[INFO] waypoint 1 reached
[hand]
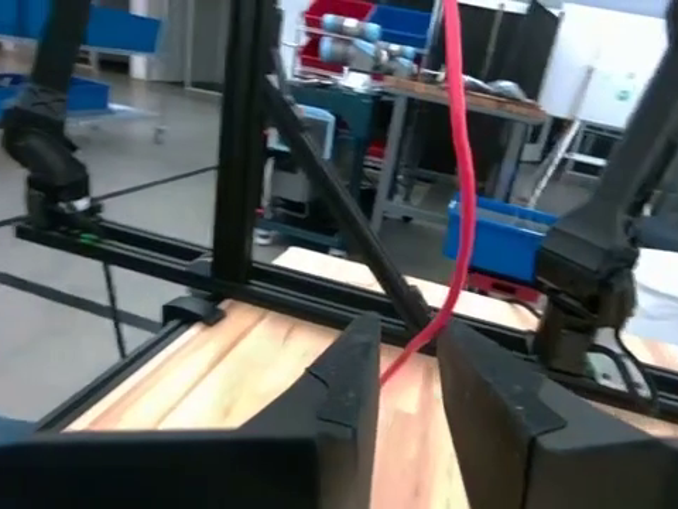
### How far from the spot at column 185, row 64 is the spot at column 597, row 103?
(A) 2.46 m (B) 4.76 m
B

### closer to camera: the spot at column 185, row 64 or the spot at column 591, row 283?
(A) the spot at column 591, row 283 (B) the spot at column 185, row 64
A

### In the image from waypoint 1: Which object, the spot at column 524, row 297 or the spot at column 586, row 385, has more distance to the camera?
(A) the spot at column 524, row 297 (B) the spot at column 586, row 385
A

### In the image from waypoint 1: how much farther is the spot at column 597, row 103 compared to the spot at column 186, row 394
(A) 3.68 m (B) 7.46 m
A

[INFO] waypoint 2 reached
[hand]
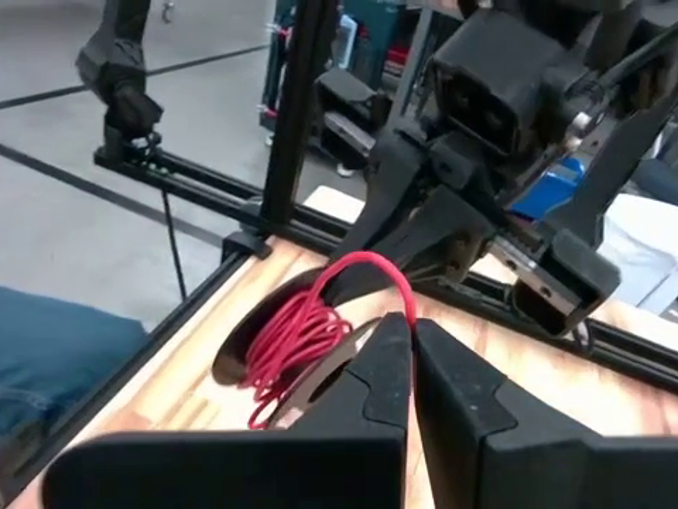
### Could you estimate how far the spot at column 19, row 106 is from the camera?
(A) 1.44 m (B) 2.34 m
B

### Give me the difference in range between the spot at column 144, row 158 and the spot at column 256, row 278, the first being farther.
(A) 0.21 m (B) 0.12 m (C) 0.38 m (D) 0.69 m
B

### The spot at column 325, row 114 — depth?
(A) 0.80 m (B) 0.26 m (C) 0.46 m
B

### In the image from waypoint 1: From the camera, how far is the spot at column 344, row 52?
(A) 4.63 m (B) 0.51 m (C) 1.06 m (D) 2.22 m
D

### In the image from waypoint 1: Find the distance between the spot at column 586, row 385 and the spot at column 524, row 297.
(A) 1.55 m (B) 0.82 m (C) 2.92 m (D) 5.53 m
A

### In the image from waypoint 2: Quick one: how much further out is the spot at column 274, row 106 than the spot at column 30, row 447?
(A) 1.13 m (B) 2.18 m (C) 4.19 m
B

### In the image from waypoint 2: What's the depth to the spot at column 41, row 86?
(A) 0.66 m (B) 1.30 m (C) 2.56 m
C

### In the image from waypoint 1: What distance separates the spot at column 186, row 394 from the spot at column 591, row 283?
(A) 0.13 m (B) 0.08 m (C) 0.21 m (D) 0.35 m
D

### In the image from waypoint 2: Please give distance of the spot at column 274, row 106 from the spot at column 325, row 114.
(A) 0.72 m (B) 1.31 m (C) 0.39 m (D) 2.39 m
D

